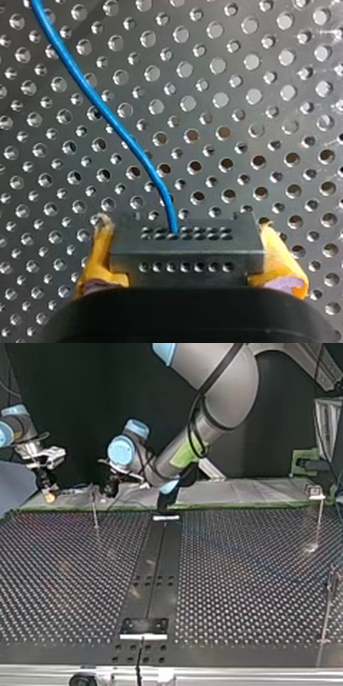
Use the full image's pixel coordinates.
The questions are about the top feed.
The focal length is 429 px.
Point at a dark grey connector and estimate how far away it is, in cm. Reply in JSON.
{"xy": [189, 253], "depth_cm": 12.3}
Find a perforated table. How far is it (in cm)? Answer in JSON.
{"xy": [337, 143], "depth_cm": 25.9}
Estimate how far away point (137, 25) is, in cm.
25.8
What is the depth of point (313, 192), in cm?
26.7
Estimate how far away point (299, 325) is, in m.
0.089
